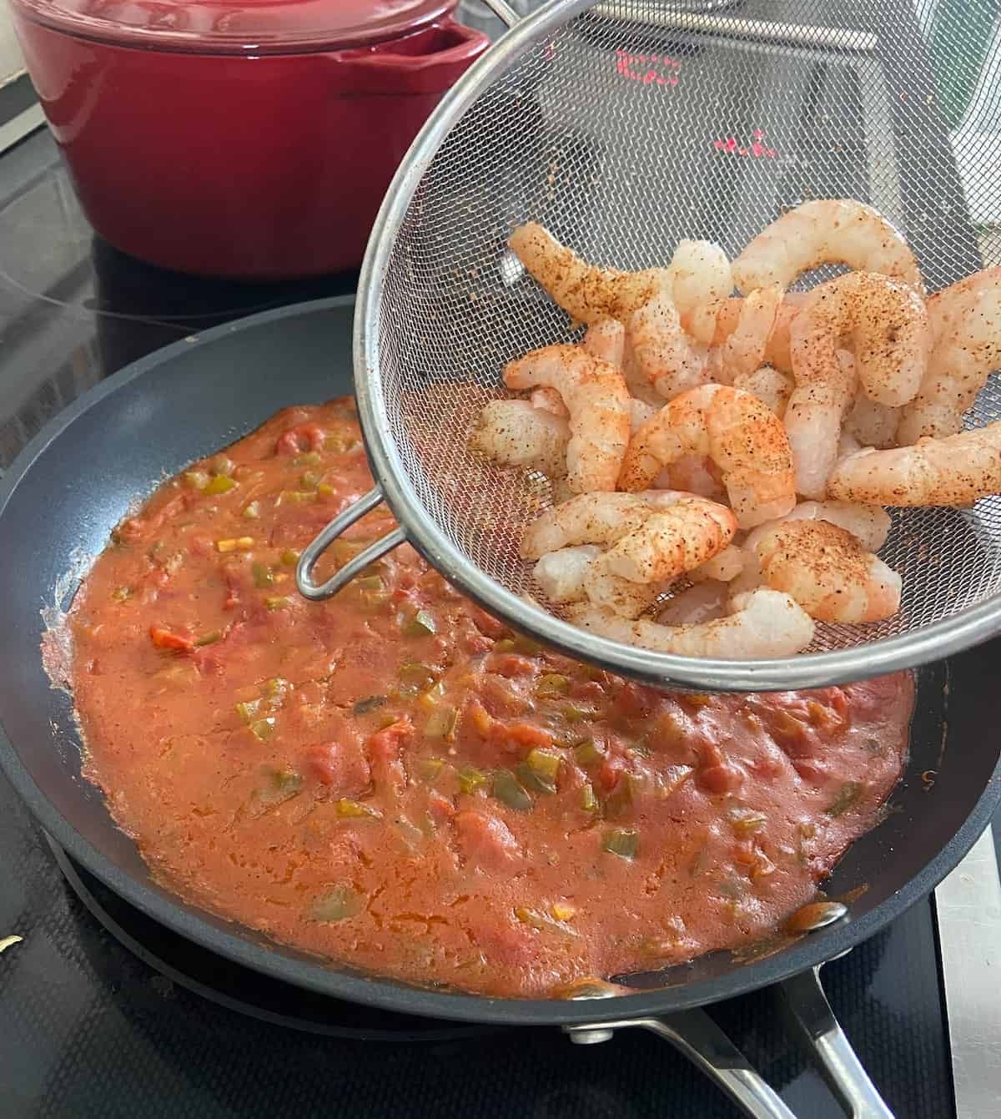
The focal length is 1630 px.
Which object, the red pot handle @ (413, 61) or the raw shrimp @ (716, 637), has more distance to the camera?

the red pot handle

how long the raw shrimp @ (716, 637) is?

7.0 cm

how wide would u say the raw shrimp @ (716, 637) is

1.7 cm

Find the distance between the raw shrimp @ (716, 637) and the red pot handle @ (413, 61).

29.4 cm

